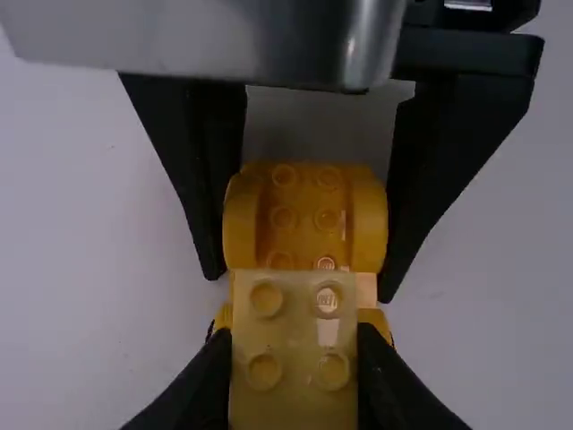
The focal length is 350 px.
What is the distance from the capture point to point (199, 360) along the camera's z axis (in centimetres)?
7.2

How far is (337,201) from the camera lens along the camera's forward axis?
0.104m

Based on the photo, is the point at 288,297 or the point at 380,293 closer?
the point at 288,297

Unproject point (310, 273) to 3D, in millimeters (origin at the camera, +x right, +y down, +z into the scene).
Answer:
(4, 14, 91)

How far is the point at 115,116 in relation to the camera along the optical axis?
0.164 meters

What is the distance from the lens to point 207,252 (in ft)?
0.404

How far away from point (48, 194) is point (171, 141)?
0.299 feet

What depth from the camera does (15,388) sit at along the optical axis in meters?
0.128

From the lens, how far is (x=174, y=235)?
147mm

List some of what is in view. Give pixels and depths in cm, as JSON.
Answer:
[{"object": "pale yellow four-stud block", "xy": [294, 327], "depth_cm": 8.8}]

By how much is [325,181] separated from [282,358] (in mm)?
51

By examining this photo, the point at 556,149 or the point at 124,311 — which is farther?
the point at 556,149

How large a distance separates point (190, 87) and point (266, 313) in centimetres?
6.1

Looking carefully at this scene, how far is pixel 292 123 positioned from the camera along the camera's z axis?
0.537 ft

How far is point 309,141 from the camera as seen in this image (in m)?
0.161

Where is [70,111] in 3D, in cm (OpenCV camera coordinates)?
(-10.6, -5.1, 16.4)

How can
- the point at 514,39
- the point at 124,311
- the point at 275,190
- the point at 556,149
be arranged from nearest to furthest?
the point at 514,39, the point at 275,190, the point at 124,311, the point at 556,149
